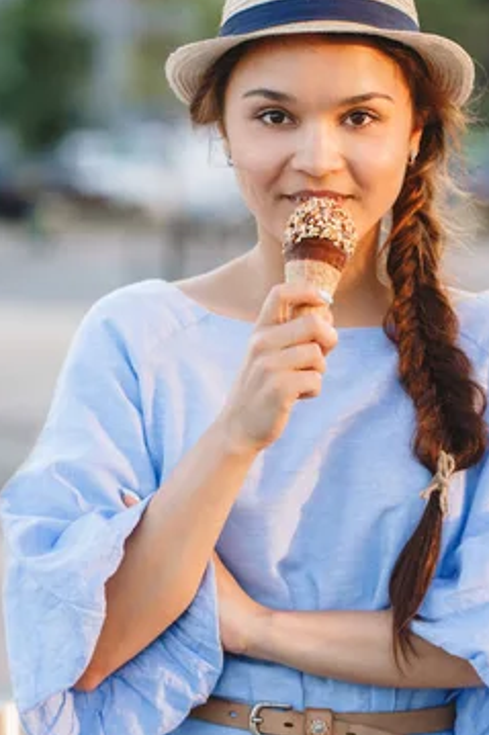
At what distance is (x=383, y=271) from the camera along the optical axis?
242cm

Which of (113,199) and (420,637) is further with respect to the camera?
(113,199)

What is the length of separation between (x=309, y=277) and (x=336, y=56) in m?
0.24

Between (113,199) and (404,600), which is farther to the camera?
(113,199)

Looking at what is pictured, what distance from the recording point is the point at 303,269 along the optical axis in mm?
2156

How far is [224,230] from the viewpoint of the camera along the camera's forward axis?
36.4m

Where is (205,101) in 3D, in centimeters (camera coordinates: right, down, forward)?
(-4, -28, 243)

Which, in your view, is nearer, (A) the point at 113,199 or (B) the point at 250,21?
(B) the point at 250,21

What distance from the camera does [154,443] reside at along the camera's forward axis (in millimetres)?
2313

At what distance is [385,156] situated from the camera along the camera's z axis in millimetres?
2281

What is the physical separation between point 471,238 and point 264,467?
0.54m

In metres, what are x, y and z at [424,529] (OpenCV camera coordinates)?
(0.17, 0.15, 2.24)

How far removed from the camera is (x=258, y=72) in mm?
2264

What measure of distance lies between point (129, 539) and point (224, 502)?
0.36 ft

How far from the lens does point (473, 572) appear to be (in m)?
2.24

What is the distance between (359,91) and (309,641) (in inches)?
20.8

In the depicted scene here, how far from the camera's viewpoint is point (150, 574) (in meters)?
2.19

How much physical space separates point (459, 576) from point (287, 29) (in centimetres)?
55

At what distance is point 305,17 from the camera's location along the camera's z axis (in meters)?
2.23

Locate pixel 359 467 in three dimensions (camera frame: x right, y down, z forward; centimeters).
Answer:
(11, 10, 228)

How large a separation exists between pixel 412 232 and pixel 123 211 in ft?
146
